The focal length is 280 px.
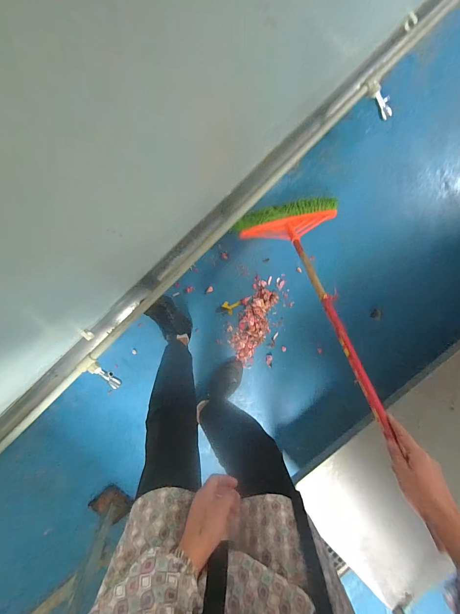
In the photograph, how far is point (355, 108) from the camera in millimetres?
955

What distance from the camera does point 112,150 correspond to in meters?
0.667

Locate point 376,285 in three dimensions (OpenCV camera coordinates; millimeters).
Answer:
(626, -91, 1216)

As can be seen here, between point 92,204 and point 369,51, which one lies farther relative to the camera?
point 369,51

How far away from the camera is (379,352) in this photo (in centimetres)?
118.0

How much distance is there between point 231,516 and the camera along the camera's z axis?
0.524m

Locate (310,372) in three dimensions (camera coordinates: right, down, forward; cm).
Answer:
(32.2, 26.3, 114.6)

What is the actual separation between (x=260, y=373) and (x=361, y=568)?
34.88 inches

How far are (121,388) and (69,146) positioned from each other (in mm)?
869

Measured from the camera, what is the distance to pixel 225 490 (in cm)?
52.5

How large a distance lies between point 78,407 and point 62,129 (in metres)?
0.986

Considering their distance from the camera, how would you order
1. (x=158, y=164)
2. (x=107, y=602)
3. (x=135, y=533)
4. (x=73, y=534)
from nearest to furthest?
(x=107, y=602) → (x=135, y=533) → (x=158, y=164) → (x=73, y=534)

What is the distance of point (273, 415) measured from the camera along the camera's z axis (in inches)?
45.11

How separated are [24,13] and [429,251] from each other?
52.13 inches

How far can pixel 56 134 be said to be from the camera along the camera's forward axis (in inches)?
21.94

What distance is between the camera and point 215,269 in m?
1.054

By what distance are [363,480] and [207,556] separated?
1.054 metres

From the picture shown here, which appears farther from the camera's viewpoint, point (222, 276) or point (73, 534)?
point (73, 534)

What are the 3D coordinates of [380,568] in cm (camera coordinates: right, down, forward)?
(59.5, 103.3, 112.5)

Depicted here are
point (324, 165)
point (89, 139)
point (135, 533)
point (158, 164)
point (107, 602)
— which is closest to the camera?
point (107, 602)

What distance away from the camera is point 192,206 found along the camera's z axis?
850mm

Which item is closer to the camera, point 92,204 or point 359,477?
point 92,204

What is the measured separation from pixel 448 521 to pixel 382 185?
1.130m
